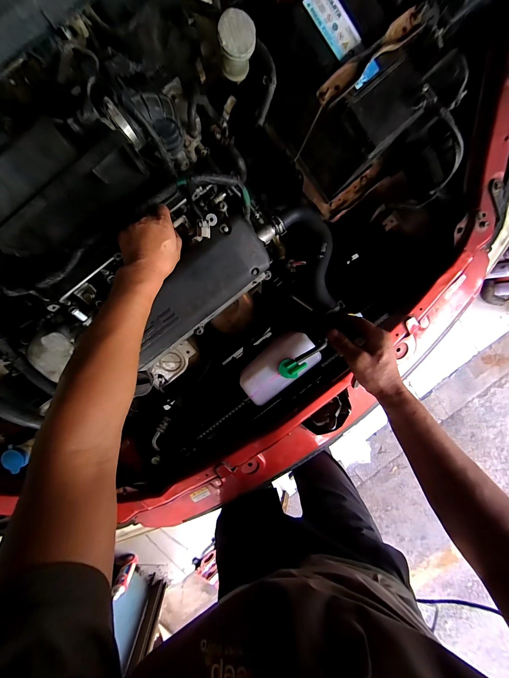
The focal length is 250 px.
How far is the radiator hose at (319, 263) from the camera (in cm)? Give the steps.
Edge pixels: (298, 207), (339, 309)
True span ≈ 25.1 cm
Span in pixels = √((339 − 298)² + (309 − 207)²) = 110 px
Distance = focal length × true span / span in pixels = 250 × 25.1 / 110 = 57.0 cm
